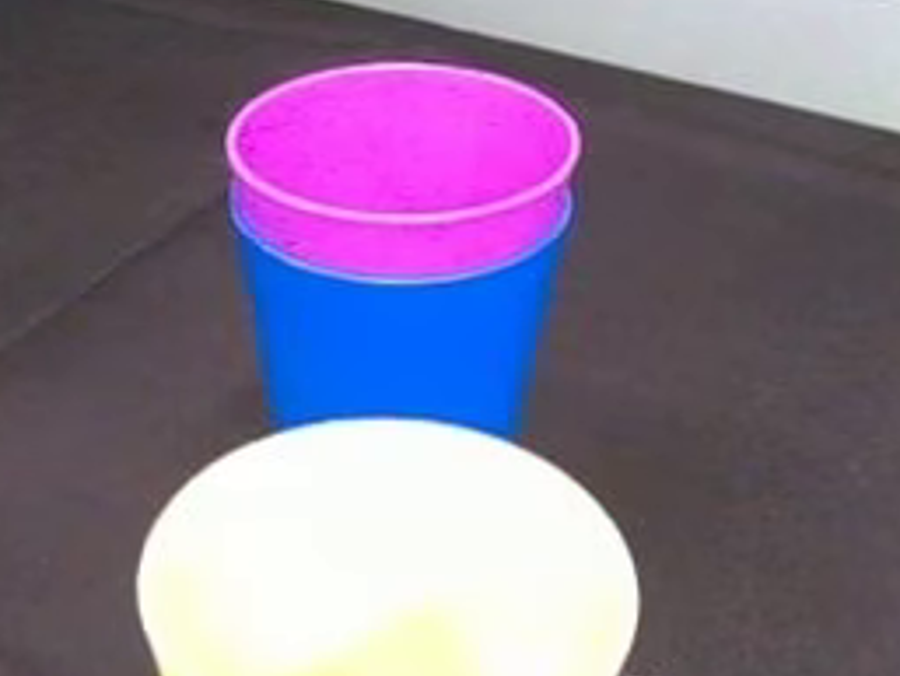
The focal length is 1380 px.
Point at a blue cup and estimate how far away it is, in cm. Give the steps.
Position in the image: (439, 348)
Edge pixels: (254, 325), (545, 322)
Apparent span = √((545 - 254)² + (325 - 322)²) = 291 px
Physical span ≈ 5.4 cm
Distance = focal length × physical span / apparent span = 1380 × 5.4 / 291 = 25.6 cm
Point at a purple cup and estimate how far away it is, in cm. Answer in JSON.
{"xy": [400, 166], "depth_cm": 28.3}
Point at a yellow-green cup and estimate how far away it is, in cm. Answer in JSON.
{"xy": [383, 604], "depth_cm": 21.5}
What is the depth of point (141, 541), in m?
0.31
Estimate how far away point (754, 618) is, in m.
0.28
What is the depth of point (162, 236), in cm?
41.1
